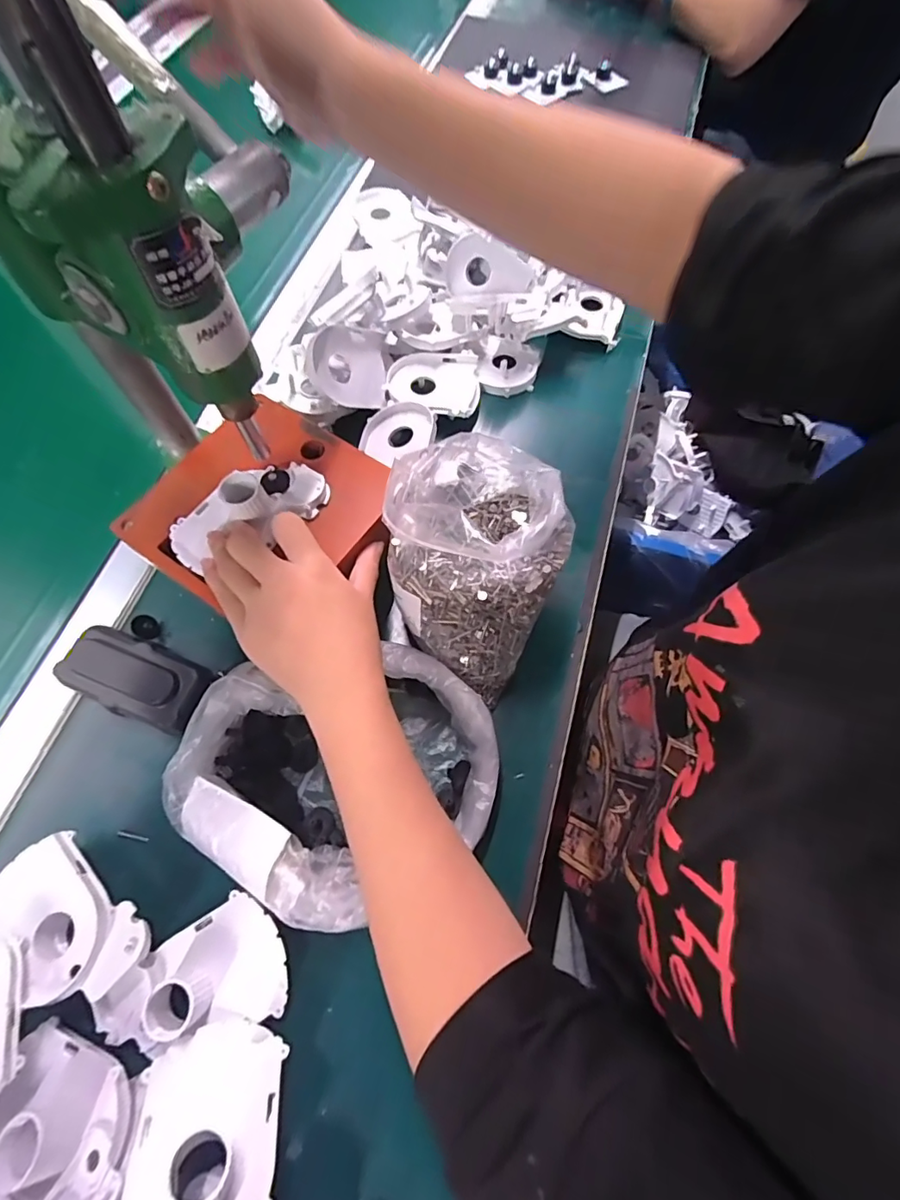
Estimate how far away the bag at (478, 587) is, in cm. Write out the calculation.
Endpoints: (488, 435), (490, 708)
Actual span ≈ 18.6 cm
Span in the image = √((490 - 488)² + (708 - 435)²) = 273 px
Focal length ≈ 500 px
Distance from the camera = focal length · actual span / span in the image = 500 · 18.6 / 273 = 34.1 cm
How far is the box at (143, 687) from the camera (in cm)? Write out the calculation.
Endpoints: (73, 646), (195, 708)
Actual span ≈ 10.0 cm
Span in the image = √((195 - 73)² + (708 - 646)²) = 137 px
Distance from the camera = focal length · actual span / span in the image = 500 · 10.0 / 137 = 36.5 cm
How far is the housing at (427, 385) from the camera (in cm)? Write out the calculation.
Endpoints: (387, 374), (481, 391)
Actual span ≈ 8.8 cm
Span in the image = √((481 - 387)² + (391 - 374)²) = 96 px
Distance from the camera = focal length · actual span / span in the image = 500 · 8.8 / 96 = 45.8 cm
